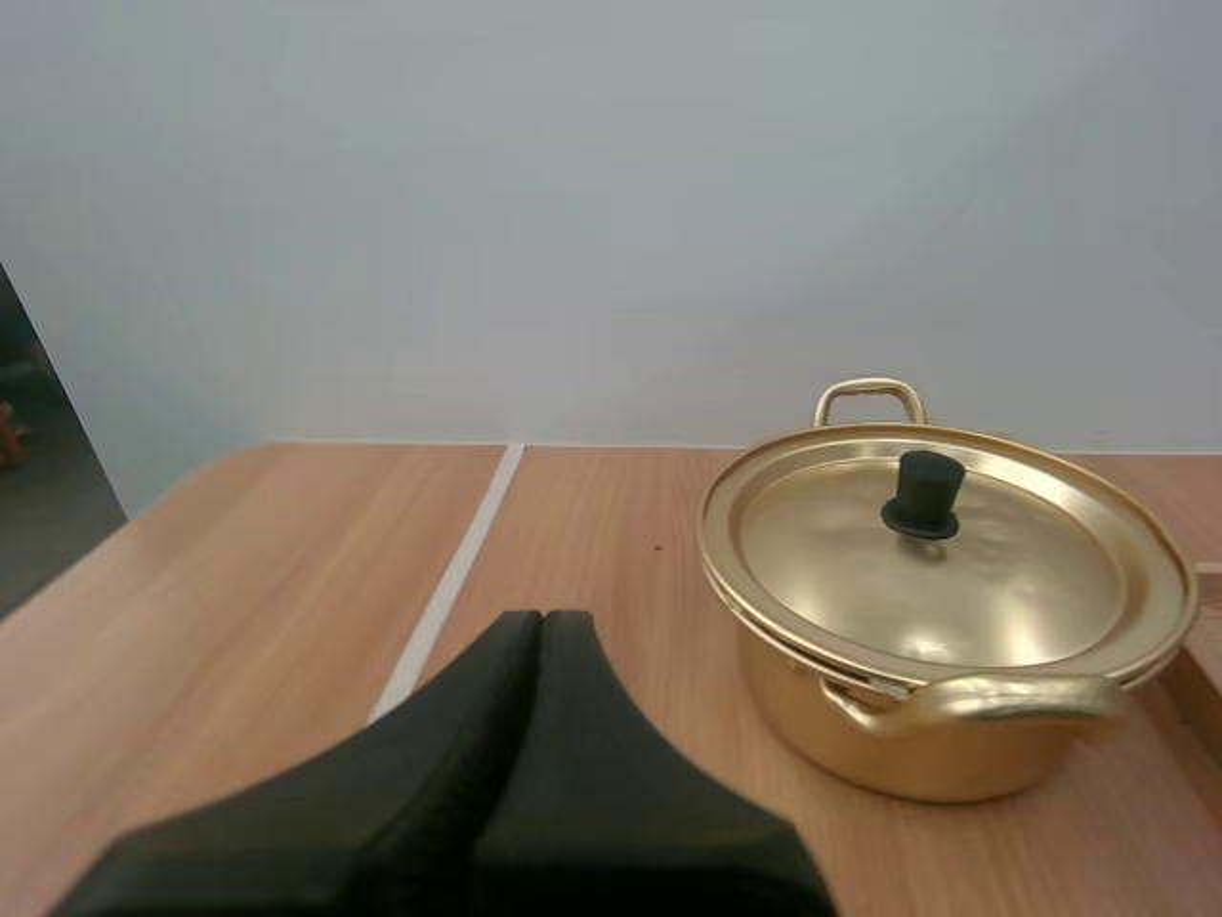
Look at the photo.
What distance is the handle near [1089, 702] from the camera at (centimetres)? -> 18.5 centimetres.
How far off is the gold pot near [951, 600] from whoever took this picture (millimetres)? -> 242 millimetres.
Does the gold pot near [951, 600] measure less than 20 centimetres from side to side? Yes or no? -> Yes.
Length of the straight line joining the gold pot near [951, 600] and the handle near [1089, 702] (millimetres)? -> 60 millimetres.
